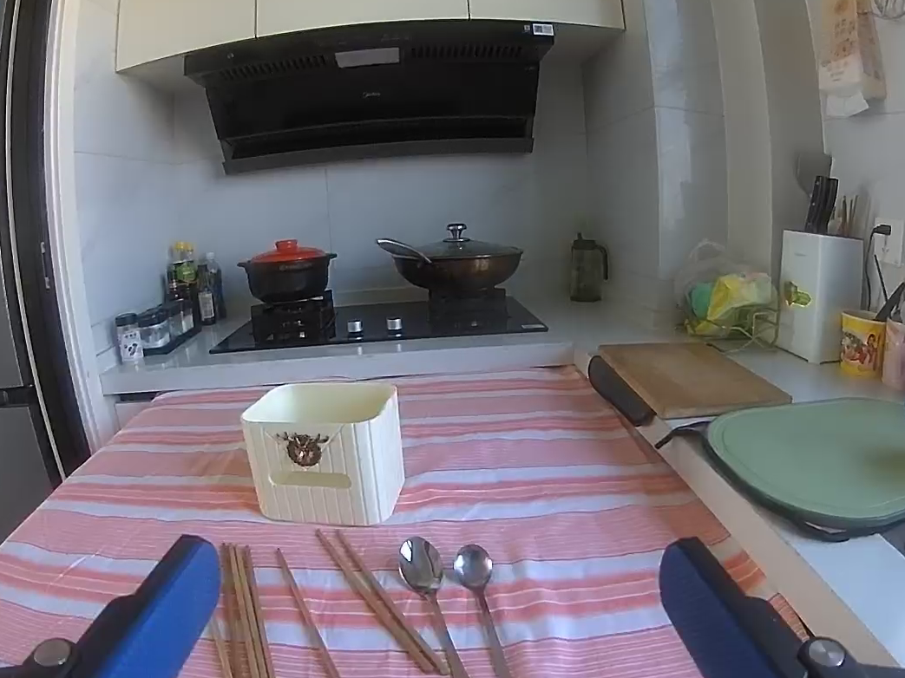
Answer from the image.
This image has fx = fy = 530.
Placing a thin print of this photo face up on a lightbox and looking down, which side would the red-lidded pot @ (x=290, y=271) appear on: right or left? Format: JSON
Answer:
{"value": "left"}
To move the red-lidded pot @ (x=290, y=271) farther from the middle of the picture, which way would it have to go, right or left? Format: JSON
Answer:
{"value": "left"}
